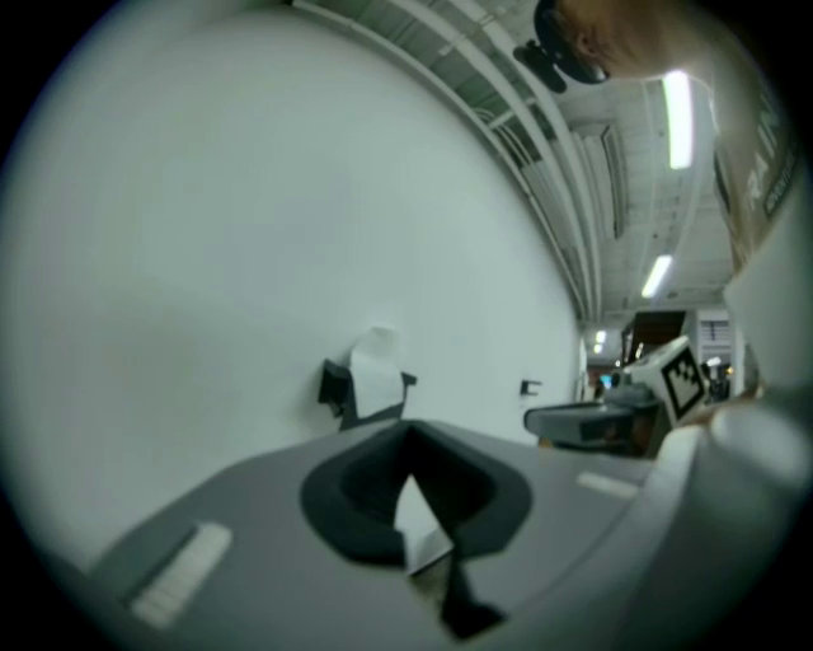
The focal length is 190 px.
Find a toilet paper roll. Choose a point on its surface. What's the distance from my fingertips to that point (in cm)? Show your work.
Where the fingertips would meet: at (421, 412), depth ≈ 11.0 cm
Toilet paper roll: at (374, 357), depth ≈ 36.5 cm
Ahead = object depth − fingertip depth = 36.5 − 11.0 = 25.5 cm
Right of the fingertips ≈ -7.3 cm
Down from the fingertips ≈ 1.2 cm
Total distance = √(ahead² + right² + down²) = √(25.5² + (-7.3)² + 1.2²) = 26.6 cm
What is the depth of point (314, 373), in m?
0.356
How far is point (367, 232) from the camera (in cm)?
43.6
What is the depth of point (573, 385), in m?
3.121
